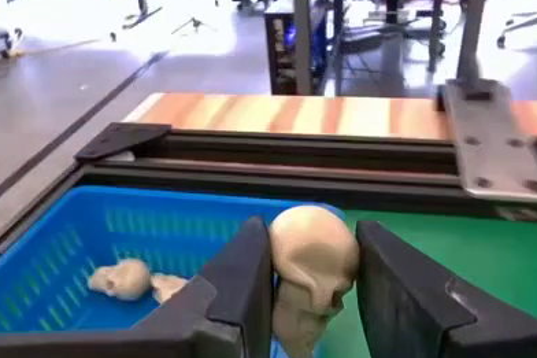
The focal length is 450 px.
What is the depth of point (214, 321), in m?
0.06
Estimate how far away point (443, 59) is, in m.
2.49
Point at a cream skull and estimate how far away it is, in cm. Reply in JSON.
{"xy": [314, 243], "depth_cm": 9.3}
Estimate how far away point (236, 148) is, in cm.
35.1
